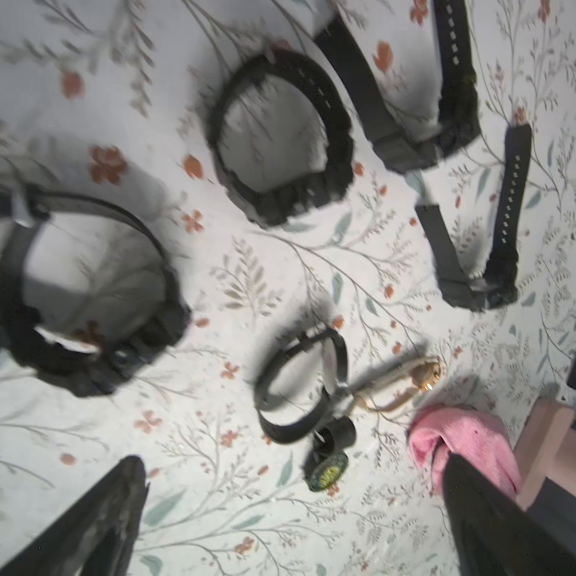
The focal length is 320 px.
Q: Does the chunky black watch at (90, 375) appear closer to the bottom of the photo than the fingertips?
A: No.
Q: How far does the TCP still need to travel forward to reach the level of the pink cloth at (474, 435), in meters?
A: Estimated 0.164 m.
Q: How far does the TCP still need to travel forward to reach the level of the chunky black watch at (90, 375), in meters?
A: Estimated 0.038 m.
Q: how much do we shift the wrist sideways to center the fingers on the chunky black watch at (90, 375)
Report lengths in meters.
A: 0.080 m left to line up with the chunky black watch at (90, 375).
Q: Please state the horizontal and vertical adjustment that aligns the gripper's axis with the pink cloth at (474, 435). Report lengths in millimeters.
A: To line the gripper up with the pink cloth at (474, 435) in its own frame, it should move 185 mm right and 181 mm down.
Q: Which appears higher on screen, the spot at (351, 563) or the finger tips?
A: The finger tips are higher in the picture.
